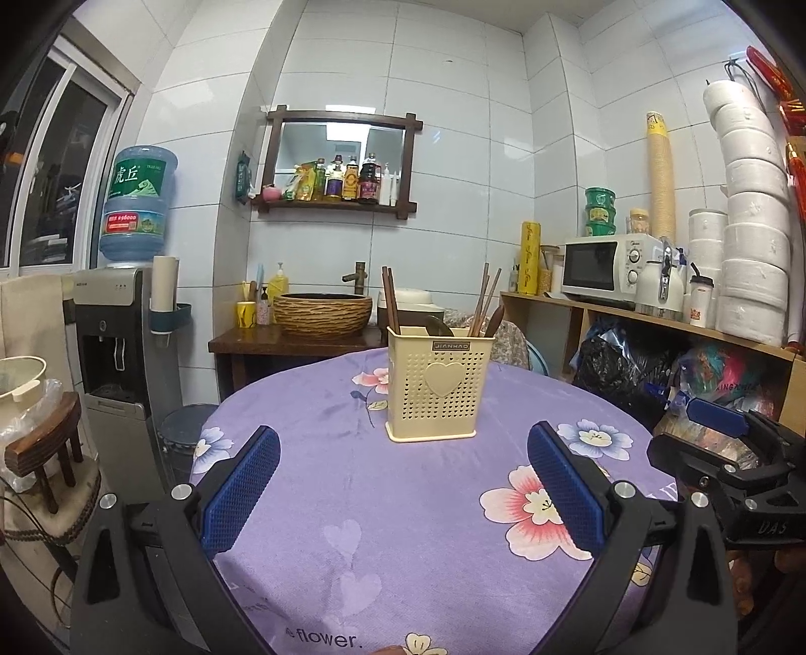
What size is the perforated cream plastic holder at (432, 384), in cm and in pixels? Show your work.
True size ≈ 13.4 cm
Edges: (389, 384), (483, 385)
Apparent size = √((483 - 389)² + (385 - 384)²) = 94 px
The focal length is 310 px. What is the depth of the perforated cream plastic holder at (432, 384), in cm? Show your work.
Distance from the camera = focal length · true size / apparent size = 310 · 13.4 / 94 = 44.2 cm
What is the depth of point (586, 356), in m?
0.897
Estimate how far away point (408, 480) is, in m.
0.335
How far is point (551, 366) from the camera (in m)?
1.416
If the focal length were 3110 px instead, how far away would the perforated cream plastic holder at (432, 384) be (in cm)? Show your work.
Distance from the camera = focal length · true size / apparent size = 3110 · 13.4 / 94 = 443.3 cm
